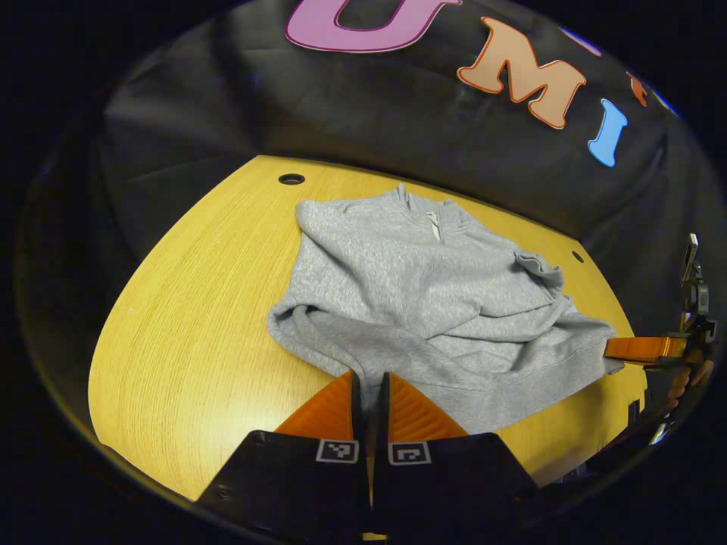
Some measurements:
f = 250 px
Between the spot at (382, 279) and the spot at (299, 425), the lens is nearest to the spot at (299, 425).
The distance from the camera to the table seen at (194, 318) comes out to 20.8 cm.
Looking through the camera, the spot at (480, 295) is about 27.2 cm away.
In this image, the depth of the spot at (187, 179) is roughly 43.0 cm.
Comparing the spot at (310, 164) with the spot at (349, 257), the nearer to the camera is the spot at (349, 257).
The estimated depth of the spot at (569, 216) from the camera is 53.1 cm.
